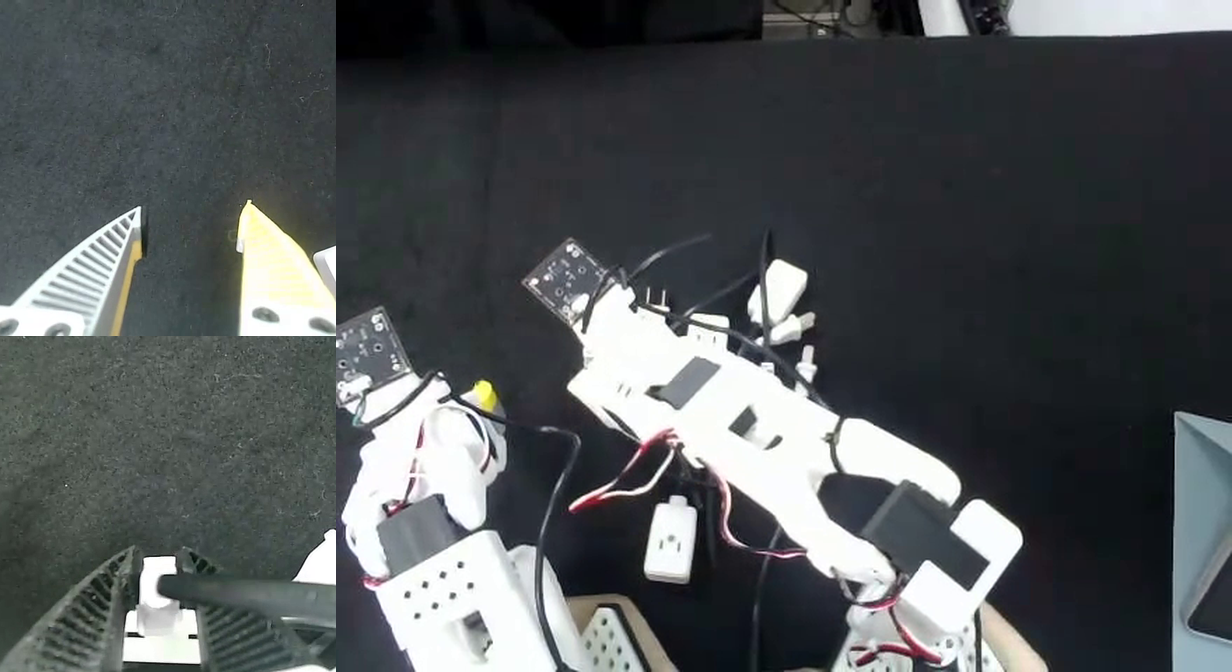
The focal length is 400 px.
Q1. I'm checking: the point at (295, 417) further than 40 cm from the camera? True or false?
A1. false

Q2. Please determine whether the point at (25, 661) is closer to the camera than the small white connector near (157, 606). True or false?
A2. true

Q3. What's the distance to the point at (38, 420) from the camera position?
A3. 17.7 cm

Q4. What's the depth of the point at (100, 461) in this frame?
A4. 17.1 cm

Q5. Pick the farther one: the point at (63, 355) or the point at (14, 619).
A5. the point at (63, 355)

